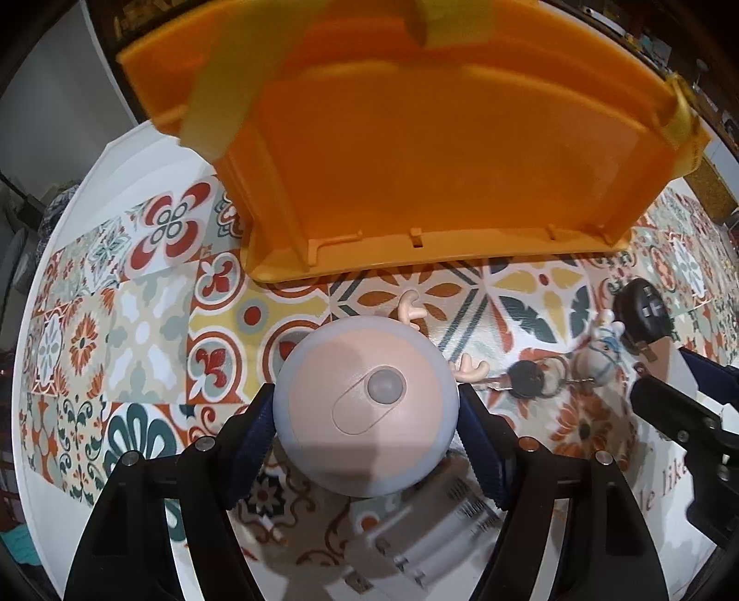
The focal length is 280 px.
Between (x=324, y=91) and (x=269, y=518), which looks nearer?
(x=324, y=91)

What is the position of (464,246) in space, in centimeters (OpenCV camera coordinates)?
(5.5, -3.8, 14.8)

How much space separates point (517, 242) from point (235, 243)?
182 mm

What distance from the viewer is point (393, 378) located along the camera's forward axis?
3.57 inches

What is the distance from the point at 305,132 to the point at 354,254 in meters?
0.076

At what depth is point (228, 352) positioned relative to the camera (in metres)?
0.146

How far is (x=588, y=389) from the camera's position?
12.9cm

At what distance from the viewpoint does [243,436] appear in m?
0.077

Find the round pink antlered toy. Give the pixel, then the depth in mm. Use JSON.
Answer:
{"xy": [364, 407], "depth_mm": 88}

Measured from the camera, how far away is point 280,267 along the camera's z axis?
0.146 metres

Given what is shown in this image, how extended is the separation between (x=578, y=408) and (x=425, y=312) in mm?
111

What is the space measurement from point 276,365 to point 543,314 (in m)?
0.157

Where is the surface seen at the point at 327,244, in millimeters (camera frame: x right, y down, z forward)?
(-21, -38, 148)

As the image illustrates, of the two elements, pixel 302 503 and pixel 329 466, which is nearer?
pixel 329 466

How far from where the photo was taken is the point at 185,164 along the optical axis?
0.225m

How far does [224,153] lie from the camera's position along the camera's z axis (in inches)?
3.20

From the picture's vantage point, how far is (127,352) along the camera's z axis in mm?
148

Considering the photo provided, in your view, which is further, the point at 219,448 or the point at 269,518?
the point at 269,518
